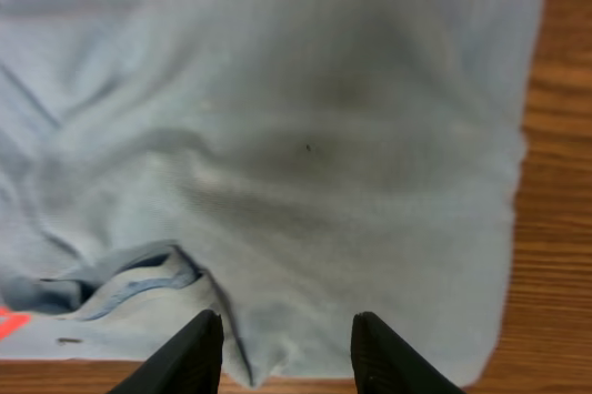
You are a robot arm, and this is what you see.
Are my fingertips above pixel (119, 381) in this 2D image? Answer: yes
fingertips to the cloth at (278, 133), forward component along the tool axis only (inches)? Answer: approximately 3.0 inches
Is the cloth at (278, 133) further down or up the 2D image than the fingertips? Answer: up
